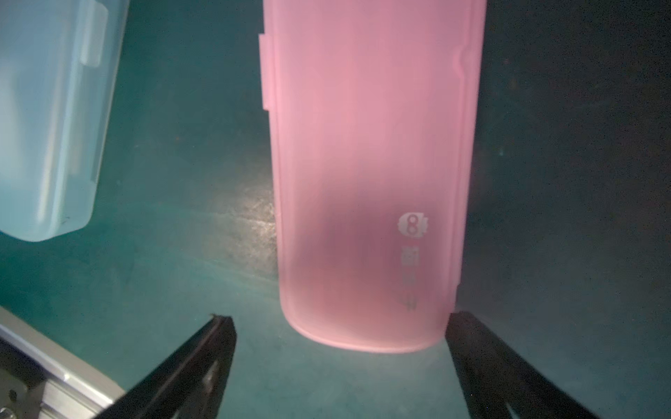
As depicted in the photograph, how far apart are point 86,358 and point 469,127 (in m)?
0.260

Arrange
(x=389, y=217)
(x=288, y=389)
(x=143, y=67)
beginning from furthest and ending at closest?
(x=288, y=389) > (x=143, y=67) > (x=389, y=217)

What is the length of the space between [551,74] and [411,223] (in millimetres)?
76

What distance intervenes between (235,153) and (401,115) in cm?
7.8

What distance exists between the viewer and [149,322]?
5.63 inches

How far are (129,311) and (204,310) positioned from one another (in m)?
0.053

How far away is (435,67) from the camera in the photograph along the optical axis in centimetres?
8.2

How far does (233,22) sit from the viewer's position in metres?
0.104

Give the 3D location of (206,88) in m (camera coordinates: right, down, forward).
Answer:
(-0.060, -0.050, 0.111)

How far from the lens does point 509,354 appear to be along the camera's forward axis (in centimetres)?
7.0

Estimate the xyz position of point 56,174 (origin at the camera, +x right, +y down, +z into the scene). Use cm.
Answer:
(-14.0, -1.3, 11.8)

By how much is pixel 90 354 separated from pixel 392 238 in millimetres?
212

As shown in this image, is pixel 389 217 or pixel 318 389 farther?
pixel 318 389

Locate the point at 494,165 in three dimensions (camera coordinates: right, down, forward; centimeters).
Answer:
(6.8, -1.4, 9.9)

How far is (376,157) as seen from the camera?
0.089 metres

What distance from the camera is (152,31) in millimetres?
110

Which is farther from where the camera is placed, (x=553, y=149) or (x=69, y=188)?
(x=69, y=188)

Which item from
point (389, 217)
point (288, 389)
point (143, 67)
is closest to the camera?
point (389, 217)

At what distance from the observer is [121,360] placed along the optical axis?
6.02 inches

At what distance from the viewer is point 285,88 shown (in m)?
0.090

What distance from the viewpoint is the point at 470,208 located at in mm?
104

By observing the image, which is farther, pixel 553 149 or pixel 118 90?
pixel 118 90
